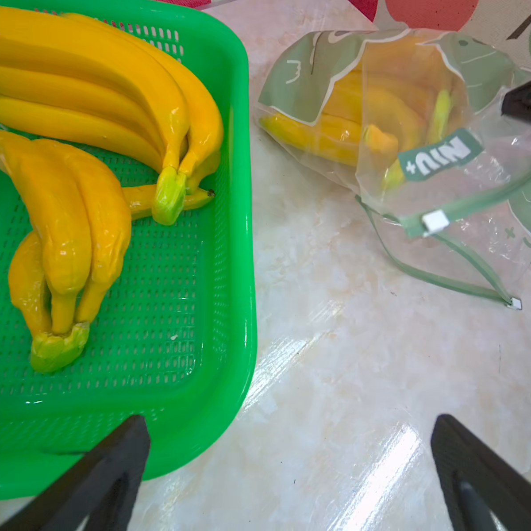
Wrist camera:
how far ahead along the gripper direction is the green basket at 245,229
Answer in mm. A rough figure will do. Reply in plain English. Estimated 141 millimetres.
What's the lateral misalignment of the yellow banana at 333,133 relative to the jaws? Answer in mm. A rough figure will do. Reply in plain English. About 41 millimetres to the right, I think.
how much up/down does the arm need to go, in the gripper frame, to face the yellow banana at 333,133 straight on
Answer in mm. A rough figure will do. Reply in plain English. Around 59 millimetres up, I think.
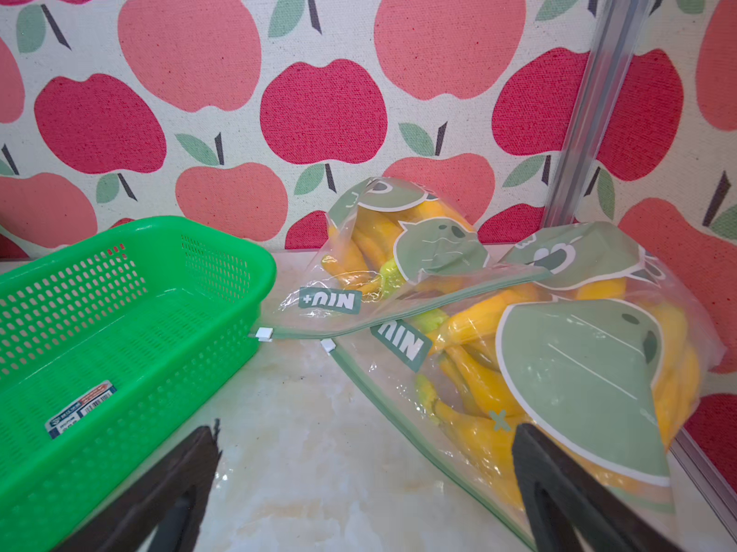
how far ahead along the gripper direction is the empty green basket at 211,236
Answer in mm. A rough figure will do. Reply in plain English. Estimated 294 millimetres.
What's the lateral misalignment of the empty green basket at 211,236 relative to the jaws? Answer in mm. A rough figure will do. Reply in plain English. About 183 millimetres to the left, I think.
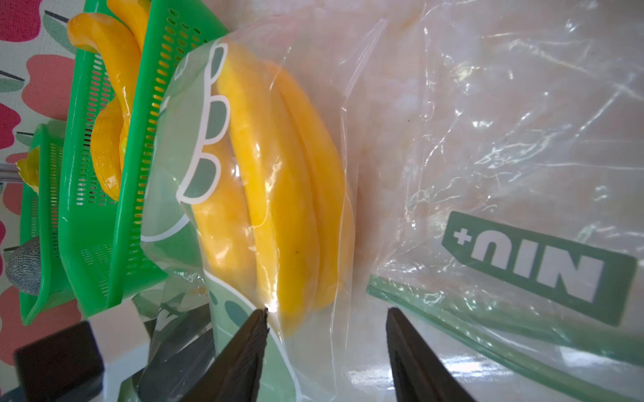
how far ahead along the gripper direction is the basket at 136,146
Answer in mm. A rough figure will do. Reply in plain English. Estimated 133 millimetres.
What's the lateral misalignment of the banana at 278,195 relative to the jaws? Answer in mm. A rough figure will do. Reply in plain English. About 21 millimetres to the left, I think.
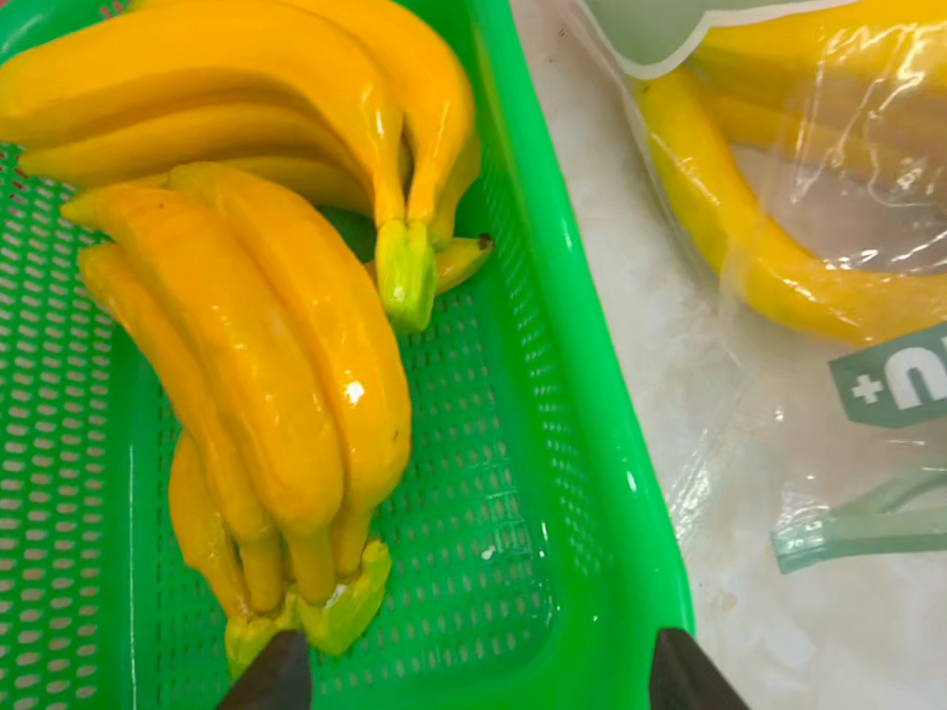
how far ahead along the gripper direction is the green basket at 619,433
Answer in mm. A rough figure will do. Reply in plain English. Estimated 81 millimetres.
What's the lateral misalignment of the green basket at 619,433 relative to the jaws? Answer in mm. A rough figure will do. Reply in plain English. About 37 millimetres to the right, I think.
